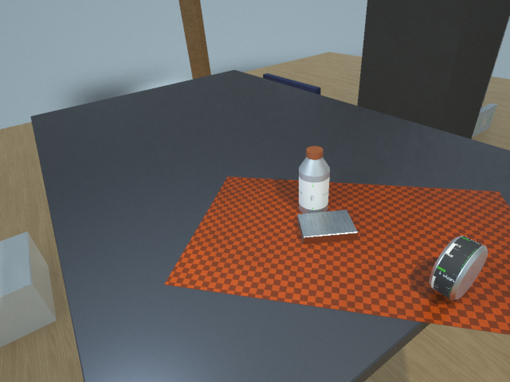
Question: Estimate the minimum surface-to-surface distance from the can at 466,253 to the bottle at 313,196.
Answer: 22.5 cm

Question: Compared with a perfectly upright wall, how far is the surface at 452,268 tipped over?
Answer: 36°

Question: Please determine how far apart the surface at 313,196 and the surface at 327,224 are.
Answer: 6.1 cm

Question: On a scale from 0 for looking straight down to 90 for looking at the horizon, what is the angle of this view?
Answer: 57°

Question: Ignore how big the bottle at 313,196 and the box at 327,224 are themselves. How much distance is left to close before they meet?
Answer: 1.1 cm

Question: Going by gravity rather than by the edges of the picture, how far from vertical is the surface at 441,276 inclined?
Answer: 12°

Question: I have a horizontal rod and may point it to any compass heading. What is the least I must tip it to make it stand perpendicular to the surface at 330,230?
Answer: 89°

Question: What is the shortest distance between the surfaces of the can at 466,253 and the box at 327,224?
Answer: 13.5 cm

